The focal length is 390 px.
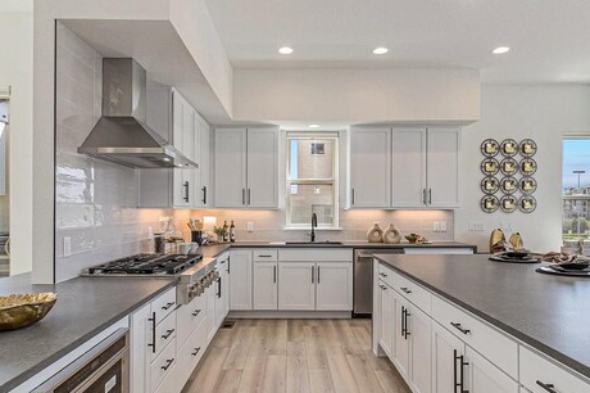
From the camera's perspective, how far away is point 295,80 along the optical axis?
474 cm

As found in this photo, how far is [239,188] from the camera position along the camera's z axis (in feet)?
16.6

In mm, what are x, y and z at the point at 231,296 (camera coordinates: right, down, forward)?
(-774, 1223, 4659)

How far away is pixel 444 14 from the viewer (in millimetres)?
3427

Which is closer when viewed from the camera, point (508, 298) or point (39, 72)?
point (508, 298)

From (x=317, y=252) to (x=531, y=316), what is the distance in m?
3.38

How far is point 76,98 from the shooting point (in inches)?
96.3

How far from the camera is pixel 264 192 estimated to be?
5059mm

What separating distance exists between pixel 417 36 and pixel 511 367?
11.0ft

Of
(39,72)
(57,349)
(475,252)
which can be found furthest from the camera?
(475,252)

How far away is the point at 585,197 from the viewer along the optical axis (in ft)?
17.3

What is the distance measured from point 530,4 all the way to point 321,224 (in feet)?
11.0

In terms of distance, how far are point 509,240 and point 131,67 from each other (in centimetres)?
484

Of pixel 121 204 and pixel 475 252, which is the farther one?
pixel 475 252

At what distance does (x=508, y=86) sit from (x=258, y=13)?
3.76 meters

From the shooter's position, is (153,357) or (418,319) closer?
(153,357)

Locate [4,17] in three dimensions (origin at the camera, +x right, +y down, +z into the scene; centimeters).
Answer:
(-248, -152, 347)

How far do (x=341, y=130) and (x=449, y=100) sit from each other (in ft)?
4.64

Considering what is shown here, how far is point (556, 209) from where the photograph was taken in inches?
205

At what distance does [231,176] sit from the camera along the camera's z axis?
199 inches

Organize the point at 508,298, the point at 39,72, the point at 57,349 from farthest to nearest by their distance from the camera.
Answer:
the point at 39,72, the point at 508,298, the point at 57,349

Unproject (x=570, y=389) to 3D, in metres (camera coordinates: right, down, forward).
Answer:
(0.76, 0.54, 1.02)

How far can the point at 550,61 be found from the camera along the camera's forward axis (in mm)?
4459
